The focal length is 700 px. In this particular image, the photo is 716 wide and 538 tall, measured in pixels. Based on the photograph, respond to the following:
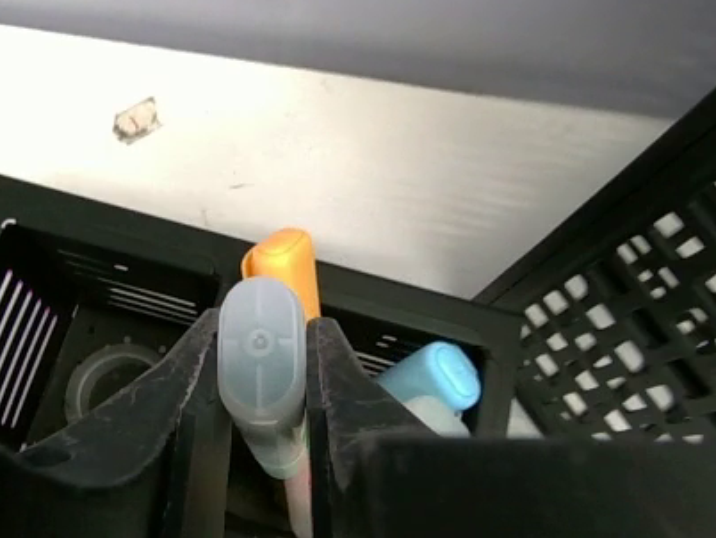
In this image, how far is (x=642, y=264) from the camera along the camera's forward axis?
9.14 inches

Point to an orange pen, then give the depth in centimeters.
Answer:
[282,259], 19.7 centimeters

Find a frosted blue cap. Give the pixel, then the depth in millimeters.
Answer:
[260,353], 116 millimeters

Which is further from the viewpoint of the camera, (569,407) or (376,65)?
(376,65)

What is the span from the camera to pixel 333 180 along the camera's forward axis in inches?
15.45

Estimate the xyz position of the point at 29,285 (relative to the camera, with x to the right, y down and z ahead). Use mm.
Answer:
(-125, 6, 256)

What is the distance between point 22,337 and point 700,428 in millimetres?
253

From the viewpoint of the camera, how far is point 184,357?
0.114m

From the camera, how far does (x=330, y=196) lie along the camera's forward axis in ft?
1.276

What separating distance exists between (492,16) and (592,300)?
19.3 cm

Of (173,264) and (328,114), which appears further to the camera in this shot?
(328,114)

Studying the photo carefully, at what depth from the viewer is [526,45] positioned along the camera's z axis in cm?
41.0

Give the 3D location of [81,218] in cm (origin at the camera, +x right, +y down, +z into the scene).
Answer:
(-9.4, -1.7, 22.9)

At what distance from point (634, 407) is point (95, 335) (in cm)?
23.6

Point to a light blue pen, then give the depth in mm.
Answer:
(431, 380), 228 mm

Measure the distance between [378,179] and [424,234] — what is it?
4.1cm

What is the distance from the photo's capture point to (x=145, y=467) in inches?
2.65

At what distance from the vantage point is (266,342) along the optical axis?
0.117 meters

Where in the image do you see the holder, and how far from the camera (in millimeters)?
(9,264), 235 millimeters

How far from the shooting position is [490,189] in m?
0.406

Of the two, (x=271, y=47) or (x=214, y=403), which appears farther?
(x=271, y=47)
